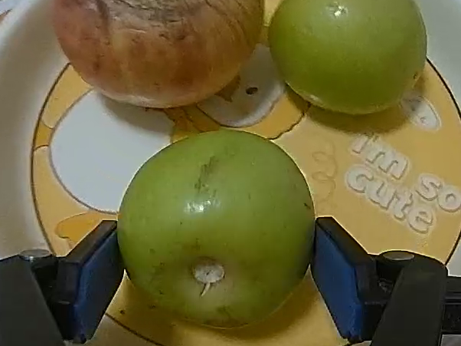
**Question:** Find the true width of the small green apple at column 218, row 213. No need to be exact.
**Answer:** 5 centimeters

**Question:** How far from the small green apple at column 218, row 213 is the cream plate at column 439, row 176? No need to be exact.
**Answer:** 11 centimeters

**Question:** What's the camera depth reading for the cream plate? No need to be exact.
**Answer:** 20 centimeters

